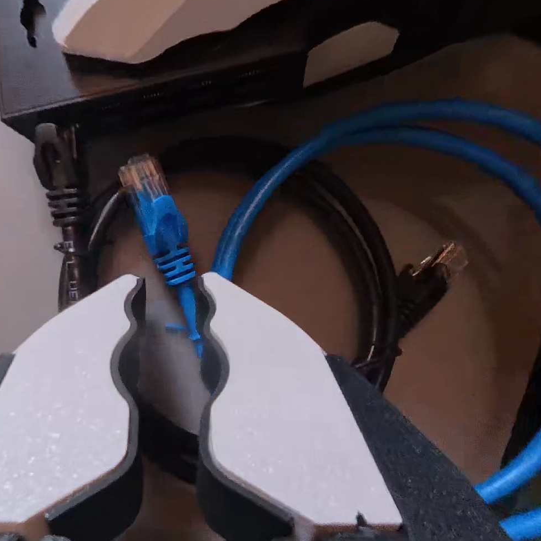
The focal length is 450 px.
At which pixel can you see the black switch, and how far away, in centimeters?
(31, 17), 12.0 centimeters

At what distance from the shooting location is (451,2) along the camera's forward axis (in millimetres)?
143

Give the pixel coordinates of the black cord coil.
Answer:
(372, 258)

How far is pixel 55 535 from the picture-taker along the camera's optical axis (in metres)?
0.06

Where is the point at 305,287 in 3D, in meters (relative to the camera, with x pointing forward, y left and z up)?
(0.176, -0.011, -0.008)

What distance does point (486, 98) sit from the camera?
22.1 centimetres

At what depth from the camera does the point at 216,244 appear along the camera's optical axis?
162mm

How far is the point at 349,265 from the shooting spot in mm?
185

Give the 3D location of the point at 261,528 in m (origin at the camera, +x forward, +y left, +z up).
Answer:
(0.066, 0.002, -0.039)

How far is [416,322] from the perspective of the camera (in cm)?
18.6

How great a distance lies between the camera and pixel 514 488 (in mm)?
156

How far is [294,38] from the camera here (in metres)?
0.12
